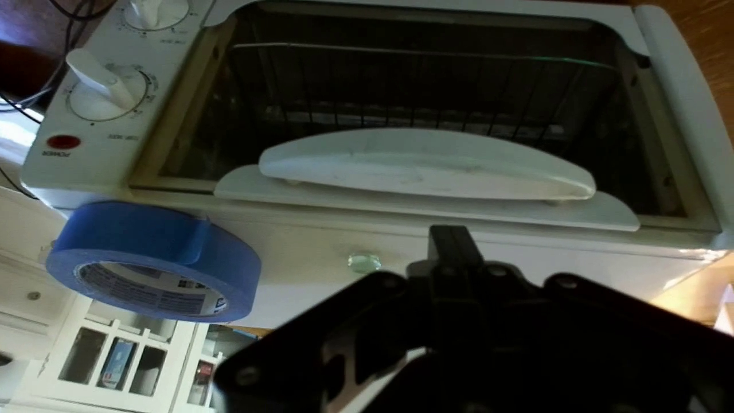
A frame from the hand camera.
<question>When you look at this picture and think about how far things are from the camera, which would you say is nearer, the surface at 328,88 or the blue tape roll at 154,261?</question>
<answer>blue tape roll at 154,261</answer>
<question>The surface at 99,222 closer than the surface at 42,223?</question>
<answer>yes</answer>
<question>What depth would a depth sensor at the camera report for the surface at 645,139? I need it in cm. Number only.</question>
<answer>23.8</answer>
<question>Can you tell how far the surface at 422,233 is from the camera? I need it in cm. Number only.</question>
<answer>20.6</answer>
<question>what is distance of the surface at 705,234 to the camera
I need it in cm. Number only.</question>
<answer>19.3</answer>
